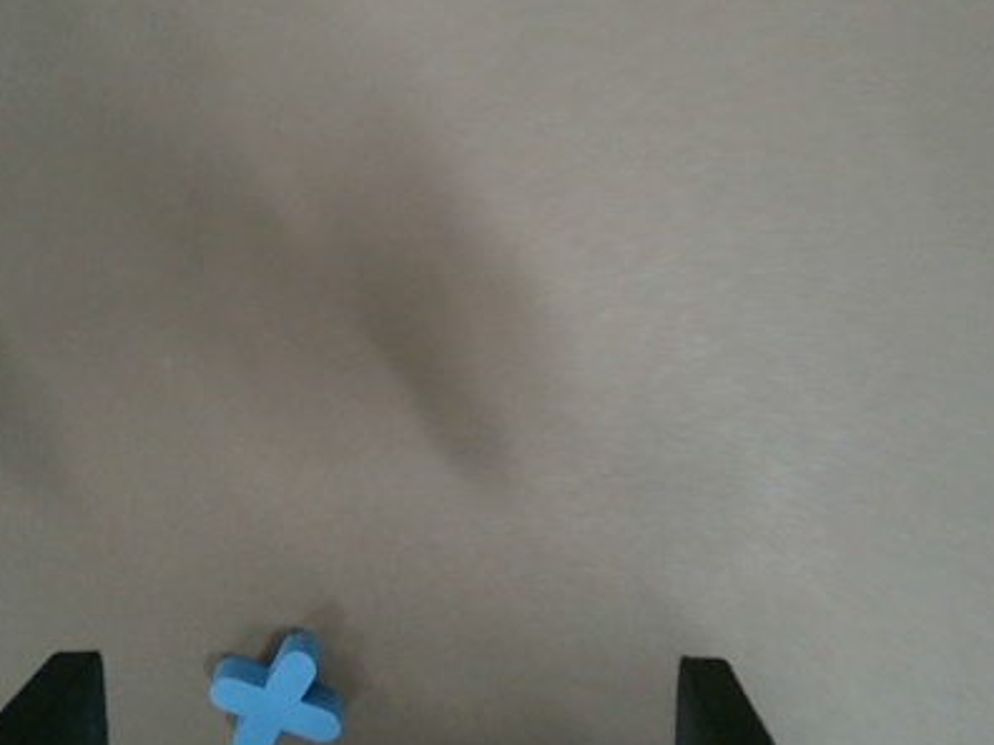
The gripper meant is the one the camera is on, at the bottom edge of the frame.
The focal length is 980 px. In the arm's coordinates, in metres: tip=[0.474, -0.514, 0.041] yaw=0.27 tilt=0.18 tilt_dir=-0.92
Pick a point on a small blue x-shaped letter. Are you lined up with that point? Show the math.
Small blue x-shaped letter: pixel (279, 698)
Spot straight below the gripper: (389, 576)
Gap right in the picture ≈ -0.024 m
Gap up in the picture ≈ -0.024 m
Picture right, in the arm's axes = (cos(yaw), sin(yaw)) = (cos(0.27), sin(0.27)) = (0.964, 0.267)
Picture up, in the arm's axes = (-sin(yaw), cos(yaw)) = (-0.267, 0.964)
Move = gap right · picture right + gap up · picture up = -0.024 · (0.964, 0.267) + (-0.024) · (-0.267, 0.964) = (-0.017, -0.030) m
New position = tip + move = (0.474, -0.514) + (-0.017, -0.030) = (0.457, -0.544) m
Distance to move = √((-0.017)² + (-0.030)²) = 0.034 m
Lined up (within 0.02 m)? 0.034 ≥ 0.02, so no
